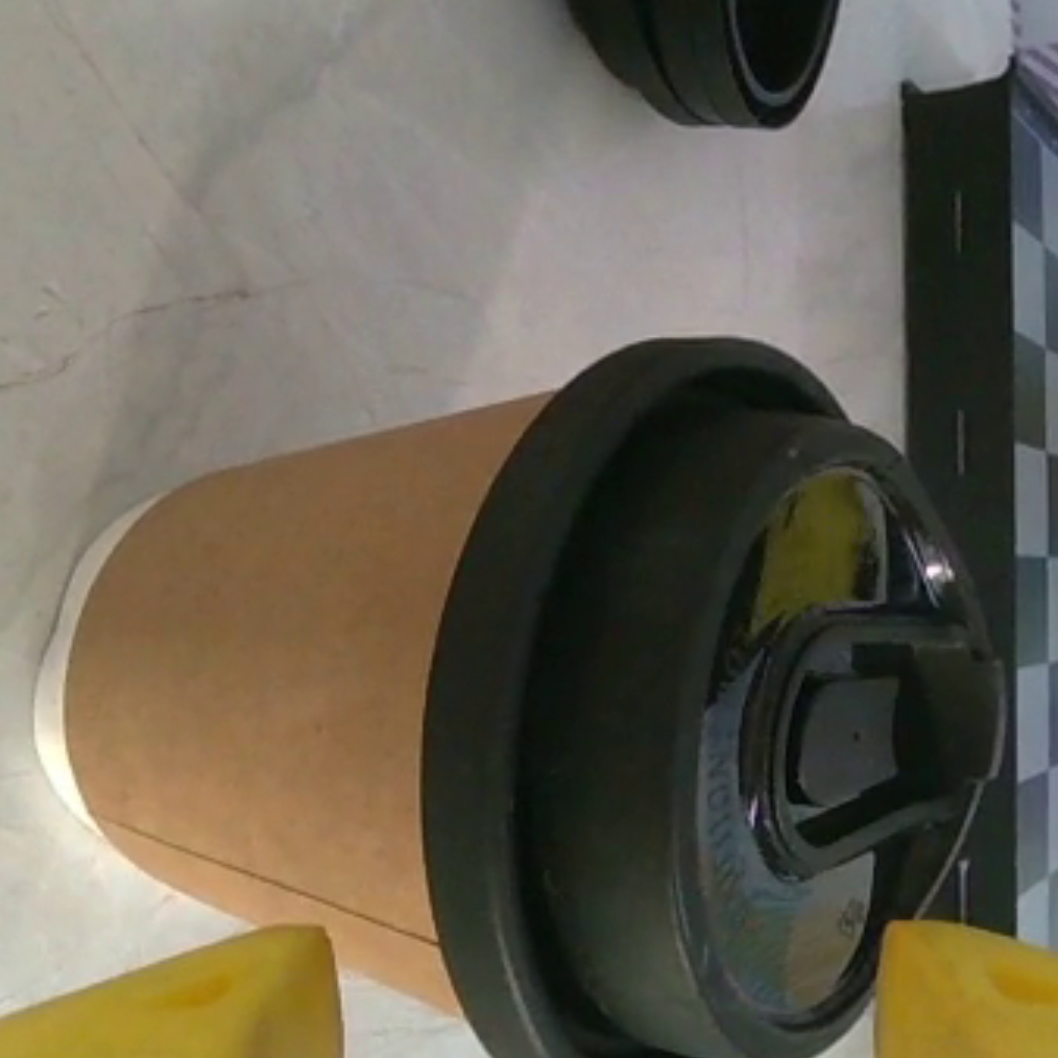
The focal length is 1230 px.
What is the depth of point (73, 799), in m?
0.176
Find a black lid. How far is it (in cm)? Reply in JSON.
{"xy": [715, 708], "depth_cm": 11.7}
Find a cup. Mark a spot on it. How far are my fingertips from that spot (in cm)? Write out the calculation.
Where the fingertips would meet: pixel (606, 988), depth ≈ 9.3 cm
Cup: pixel (590, 693), depth ≈ 11.2 cm
Forward = object depth - fingertip depth = 11.2 - 9.3 = 1.9 cm
Right of the fingertips ≈ -0.1 cm
Down from the fingertips ≈ -2.0 cm
Straight-line distance = √(forward² + right² + down²) = √(1.9² + (-0.1)² + (-2.0)²) = 2.8 cm
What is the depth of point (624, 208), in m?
0.302
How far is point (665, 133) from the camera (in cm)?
31.9
